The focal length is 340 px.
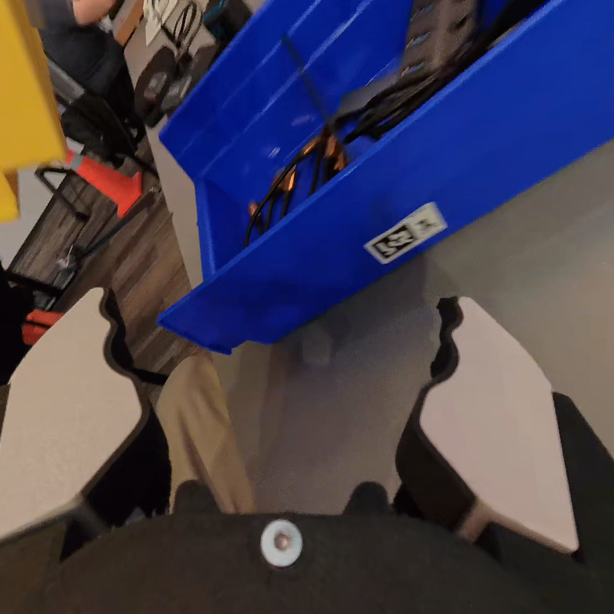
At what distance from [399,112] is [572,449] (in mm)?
174

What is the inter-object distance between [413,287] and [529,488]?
168 mm

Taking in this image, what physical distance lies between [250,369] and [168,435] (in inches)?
4.46

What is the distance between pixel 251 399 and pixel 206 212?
0.172m

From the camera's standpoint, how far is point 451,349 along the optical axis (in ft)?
0.312

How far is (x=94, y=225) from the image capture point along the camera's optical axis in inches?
116.87

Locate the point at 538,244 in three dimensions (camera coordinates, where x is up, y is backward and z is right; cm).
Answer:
(3.3, -19.1, 12.1)

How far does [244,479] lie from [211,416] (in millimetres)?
62

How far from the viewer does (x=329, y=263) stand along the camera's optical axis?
0.200m

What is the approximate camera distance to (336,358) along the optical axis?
0.239 m

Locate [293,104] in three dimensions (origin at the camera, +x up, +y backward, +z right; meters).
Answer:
(0.182, -0.307, -0.013)

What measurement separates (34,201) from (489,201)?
4992 millimetres

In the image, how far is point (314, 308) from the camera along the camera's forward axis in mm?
243

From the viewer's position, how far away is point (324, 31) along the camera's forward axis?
0.906 ft

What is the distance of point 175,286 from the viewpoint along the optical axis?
178.1 centimetres

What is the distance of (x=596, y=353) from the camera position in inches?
6.39

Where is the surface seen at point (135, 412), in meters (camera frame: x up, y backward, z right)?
(-0.022, -0.070, -0.037)

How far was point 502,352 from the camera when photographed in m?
0.095
